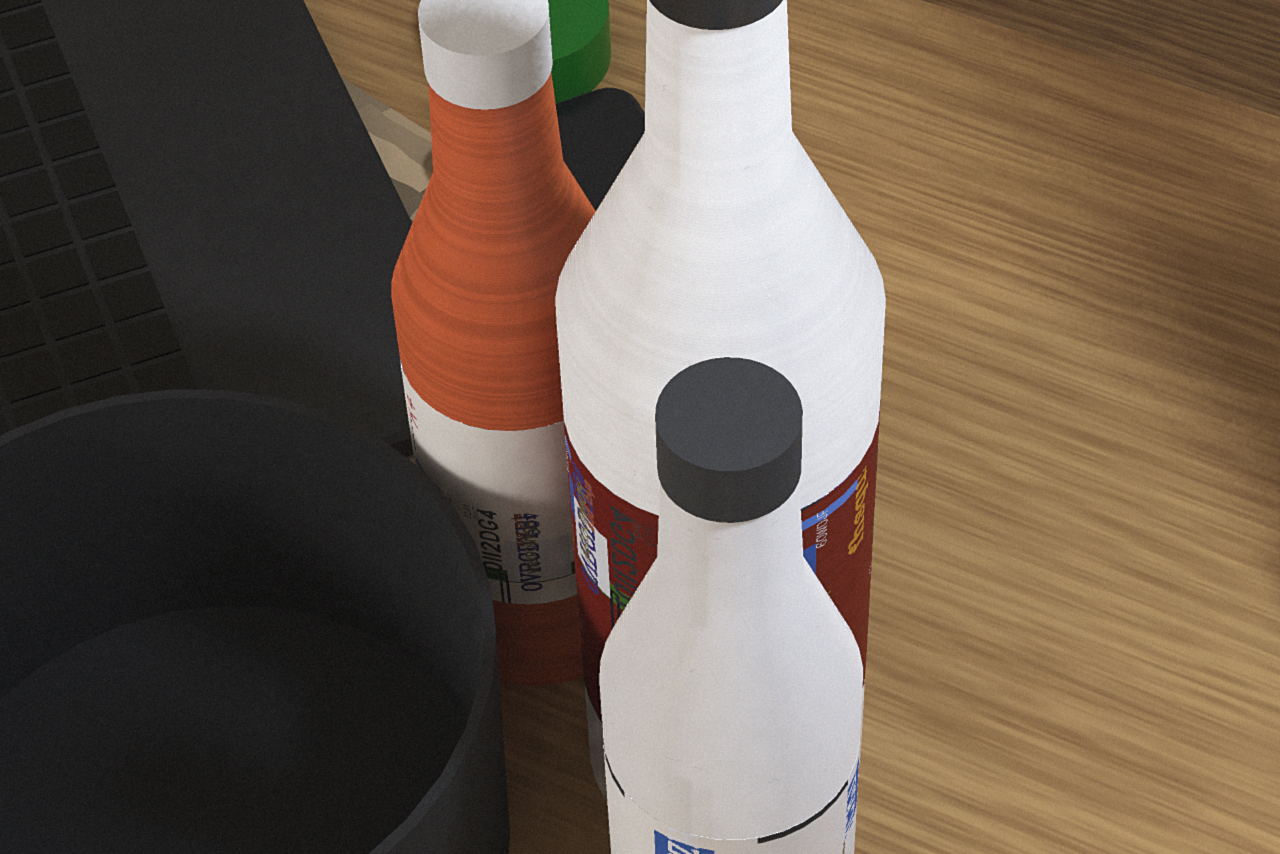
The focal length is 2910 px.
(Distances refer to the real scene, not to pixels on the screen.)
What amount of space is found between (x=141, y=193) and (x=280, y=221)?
48 mm

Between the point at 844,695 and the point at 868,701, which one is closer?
the point at 844,695

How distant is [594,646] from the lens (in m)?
0.747

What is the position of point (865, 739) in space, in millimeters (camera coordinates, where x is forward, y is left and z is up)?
(814, -63, -87)

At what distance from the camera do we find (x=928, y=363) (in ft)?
2.954

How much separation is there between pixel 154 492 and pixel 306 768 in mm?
87

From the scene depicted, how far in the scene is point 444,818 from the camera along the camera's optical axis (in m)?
0.704

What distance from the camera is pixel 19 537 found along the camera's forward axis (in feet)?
2.601

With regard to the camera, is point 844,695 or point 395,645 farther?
point 395,645

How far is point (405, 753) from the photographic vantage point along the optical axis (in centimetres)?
81.0

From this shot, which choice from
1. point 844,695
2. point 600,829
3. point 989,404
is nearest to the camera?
point 844,695

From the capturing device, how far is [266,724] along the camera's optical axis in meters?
0.817

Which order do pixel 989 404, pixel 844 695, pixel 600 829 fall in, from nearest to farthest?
pixel 844 695, pixel 600 829, pixel 989 404

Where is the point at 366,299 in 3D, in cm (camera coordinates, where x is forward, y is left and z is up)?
(90.7, 8.5, 4.0)

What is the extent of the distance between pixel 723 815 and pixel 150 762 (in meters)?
0.220

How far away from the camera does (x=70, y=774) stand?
0.809 metres

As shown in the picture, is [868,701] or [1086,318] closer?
[868,701]

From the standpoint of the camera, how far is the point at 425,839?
2.292 ft

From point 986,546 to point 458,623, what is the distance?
0.554 ft

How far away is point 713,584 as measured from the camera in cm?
61.1

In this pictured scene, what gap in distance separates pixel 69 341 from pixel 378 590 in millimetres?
151

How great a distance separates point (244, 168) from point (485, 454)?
23.4 centimetres

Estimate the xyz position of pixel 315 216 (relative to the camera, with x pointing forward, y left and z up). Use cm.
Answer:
(93.0, 10.4, 6.7)
